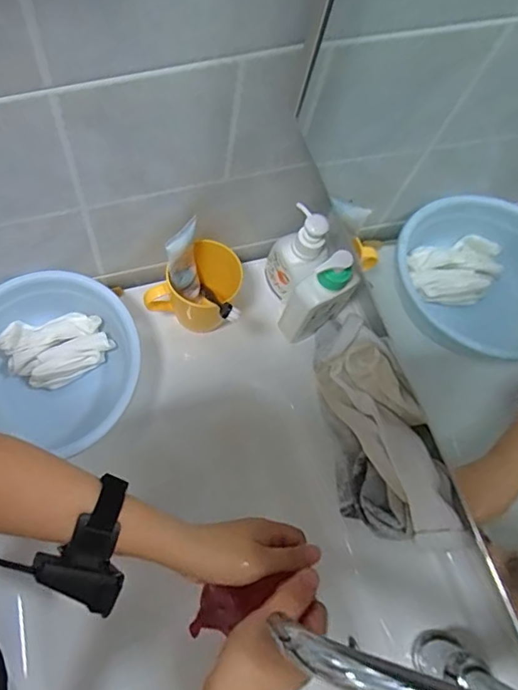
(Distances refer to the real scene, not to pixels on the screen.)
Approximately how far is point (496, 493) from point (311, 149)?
0.354 metres

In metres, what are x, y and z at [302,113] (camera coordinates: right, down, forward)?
(0.038, -0.215, 0.441)

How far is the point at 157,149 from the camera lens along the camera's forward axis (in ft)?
1.382

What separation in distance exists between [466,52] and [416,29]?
6.3cm

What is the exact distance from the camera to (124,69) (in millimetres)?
328

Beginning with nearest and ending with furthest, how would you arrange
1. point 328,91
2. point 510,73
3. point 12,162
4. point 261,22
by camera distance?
point 261,22, point 12,162, point 328,91, point 510,73

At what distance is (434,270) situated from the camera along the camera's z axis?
66.8 centimetres

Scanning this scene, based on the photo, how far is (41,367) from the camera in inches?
21.36

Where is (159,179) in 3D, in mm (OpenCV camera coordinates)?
(-99, -166, 460)

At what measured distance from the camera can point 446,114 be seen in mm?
496

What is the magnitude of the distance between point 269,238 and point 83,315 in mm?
259

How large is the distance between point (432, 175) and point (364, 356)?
23.5cm

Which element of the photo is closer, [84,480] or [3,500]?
[3,500]

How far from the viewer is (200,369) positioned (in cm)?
62.3

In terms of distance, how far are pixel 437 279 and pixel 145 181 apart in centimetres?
39.4

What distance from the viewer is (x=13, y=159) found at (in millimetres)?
371

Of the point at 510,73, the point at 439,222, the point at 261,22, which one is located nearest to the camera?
the point at 261,22

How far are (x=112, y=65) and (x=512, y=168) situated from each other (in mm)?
511

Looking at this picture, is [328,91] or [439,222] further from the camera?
[439,222]

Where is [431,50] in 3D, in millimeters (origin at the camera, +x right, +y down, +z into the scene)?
(141, -250, 416)

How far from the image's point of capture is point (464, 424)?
708 millimetres

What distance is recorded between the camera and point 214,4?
0.309 meters

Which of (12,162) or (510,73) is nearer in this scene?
(12,162)
